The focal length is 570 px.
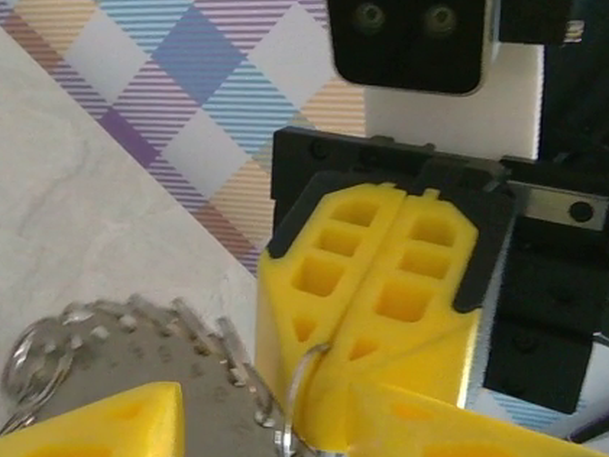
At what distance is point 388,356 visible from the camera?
0.364 feet

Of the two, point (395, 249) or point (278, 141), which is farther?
point (278, 141)

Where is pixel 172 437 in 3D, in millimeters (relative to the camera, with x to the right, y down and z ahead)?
(-20, 31, 86)

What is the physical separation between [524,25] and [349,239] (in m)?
0.069

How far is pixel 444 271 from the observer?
0.128 m

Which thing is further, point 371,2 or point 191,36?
point 191,36

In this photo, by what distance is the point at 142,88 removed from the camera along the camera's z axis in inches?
27.51

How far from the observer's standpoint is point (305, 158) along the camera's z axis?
179mm

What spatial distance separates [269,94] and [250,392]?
591 millimetres

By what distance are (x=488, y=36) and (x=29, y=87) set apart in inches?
22.97

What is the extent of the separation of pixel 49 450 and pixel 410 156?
4.90 inches

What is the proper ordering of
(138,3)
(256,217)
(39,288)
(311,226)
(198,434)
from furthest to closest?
(256,217), (138,3), (39,288), (311,226), (198,434)

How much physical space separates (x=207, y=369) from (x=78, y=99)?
0.700m

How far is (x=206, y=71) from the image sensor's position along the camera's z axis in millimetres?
673

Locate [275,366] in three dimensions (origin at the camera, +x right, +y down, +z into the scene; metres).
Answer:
(-0.006, 0.028, 0.118)

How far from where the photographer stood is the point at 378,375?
10.9 centimetres

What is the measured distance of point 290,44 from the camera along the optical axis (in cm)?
63.9

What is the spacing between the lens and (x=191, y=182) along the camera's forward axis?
0.741 metres

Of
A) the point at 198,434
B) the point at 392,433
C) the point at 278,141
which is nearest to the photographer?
the point at 392,433

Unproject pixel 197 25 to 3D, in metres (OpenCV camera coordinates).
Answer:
(-0.126, -0.240, 0.650)

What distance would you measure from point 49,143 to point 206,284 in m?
0.221

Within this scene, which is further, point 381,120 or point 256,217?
point 256,217

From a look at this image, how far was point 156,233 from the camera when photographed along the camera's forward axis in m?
0.607
